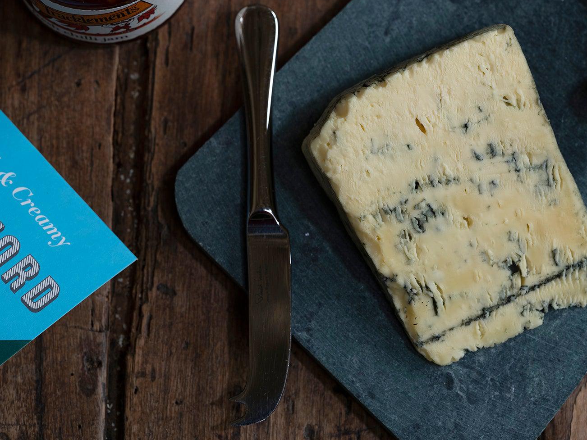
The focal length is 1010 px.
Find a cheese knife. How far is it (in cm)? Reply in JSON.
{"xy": [263, 224], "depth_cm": 39.5}
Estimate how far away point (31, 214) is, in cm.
39.4
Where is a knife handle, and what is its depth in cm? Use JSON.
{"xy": [259, 98], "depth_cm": 40.1}
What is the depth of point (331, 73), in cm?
40.9
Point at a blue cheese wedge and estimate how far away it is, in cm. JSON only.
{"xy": [460, 196], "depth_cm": 38.8}
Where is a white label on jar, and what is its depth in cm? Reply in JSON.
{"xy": [121, 14], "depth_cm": 36.1}
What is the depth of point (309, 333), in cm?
39.4
